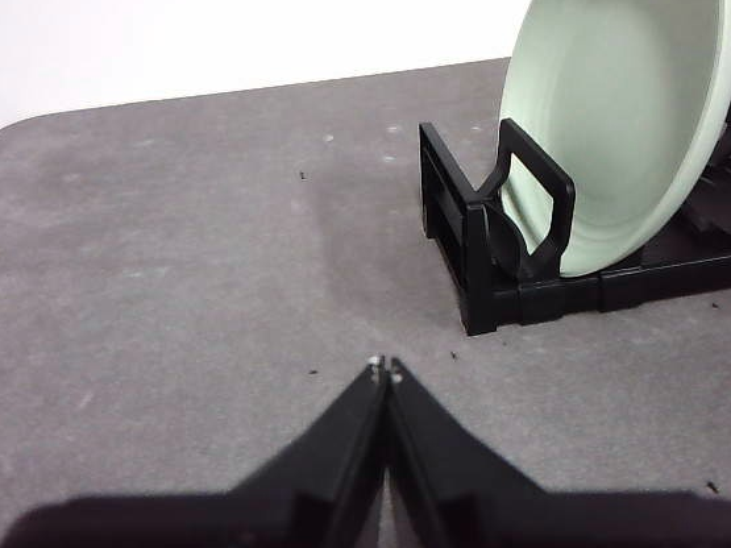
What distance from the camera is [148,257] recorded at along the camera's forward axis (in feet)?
1.385

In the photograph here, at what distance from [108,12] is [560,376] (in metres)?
0.646

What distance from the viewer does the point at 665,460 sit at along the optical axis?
0.806 feet

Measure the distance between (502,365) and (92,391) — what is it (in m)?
0.209

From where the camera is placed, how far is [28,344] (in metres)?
0.353

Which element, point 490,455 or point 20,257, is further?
point 20,257

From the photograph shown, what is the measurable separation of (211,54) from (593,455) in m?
0.638

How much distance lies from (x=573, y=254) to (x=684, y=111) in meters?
0.089

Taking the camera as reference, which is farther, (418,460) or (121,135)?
(121,135)

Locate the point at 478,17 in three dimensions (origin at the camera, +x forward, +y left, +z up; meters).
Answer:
(0.727, -0.140, 0.316)

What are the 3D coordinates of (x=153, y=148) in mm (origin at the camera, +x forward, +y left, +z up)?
(598, 209, 125)

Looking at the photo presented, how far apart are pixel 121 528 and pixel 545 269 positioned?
29.1 cm

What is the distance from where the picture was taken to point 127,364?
0.330m

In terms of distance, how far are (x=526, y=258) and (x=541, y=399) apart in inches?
3.54

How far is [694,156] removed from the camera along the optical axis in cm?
24.5

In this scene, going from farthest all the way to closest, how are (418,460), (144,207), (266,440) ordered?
(144,207) → (266,440) → (418,460)

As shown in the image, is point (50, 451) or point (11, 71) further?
point (11, 71)

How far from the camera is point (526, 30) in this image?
1.275ft

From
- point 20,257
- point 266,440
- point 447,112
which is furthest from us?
point 447,112

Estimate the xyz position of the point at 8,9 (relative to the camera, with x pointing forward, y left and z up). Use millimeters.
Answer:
(666, 393, 292)

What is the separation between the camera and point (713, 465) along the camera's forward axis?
0.790 ft

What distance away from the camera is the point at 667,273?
12.48 inches

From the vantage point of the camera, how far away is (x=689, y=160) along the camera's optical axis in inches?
9.68
